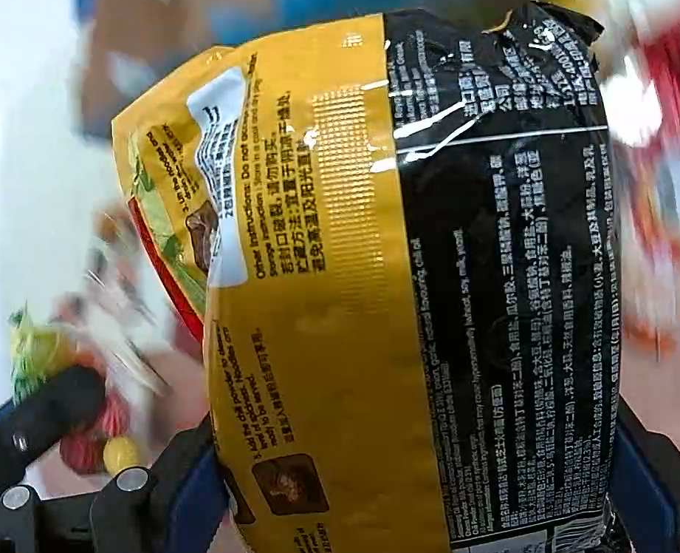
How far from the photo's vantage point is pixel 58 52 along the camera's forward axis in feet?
1.500

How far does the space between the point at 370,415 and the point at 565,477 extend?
1.77 inches

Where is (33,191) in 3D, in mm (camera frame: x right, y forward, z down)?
(-401, 483, -101)

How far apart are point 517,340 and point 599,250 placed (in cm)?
2.2

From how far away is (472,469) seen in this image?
3.25 inches

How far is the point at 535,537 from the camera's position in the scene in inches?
3.43

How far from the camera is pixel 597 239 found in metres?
0.068

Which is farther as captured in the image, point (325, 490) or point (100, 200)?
point (100, 200)

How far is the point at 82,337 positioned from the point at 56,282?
7.6 centimetres

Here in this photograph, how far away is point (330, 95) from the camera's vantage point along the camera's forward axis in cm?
7.2

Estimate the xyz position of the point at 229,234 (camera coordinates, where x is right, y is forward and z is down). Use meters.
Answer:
(-0.019, 0.077, -0.007)

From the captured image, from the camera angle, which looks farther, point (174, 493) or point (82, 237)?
point (82, 237)

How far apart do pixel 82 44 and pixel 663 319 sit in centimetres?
46.6

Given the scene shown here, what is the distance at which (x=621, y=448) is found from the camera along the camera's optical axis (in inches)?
3.03

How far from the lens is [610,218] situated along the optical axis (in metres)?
0.067

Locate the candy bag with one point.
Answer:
(37,351)

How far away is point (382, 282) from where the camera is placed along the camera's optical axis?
0.074 metres

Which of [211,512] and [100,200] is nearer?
[211,512]
